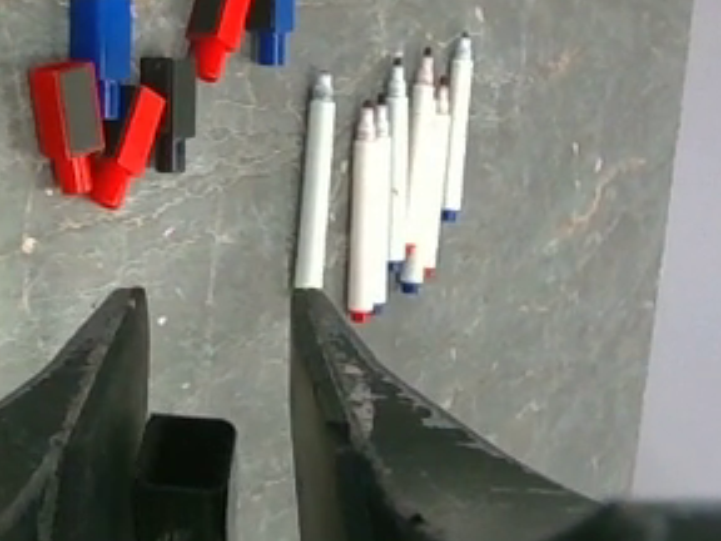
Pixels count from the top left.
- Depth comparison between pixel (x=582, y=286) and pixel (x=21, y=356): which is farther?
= pixel (x=582, y=286)
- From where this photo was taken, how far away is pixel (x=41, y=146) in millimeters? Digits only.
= 243
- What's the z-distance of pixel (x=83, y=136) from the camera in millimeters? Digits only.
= 241
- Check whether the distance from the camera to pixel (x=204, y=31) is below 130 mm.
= No
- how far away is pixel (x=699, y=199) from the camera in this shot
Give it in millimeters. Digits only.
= 827
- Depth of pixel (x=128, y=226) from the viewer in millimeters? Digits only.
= 278
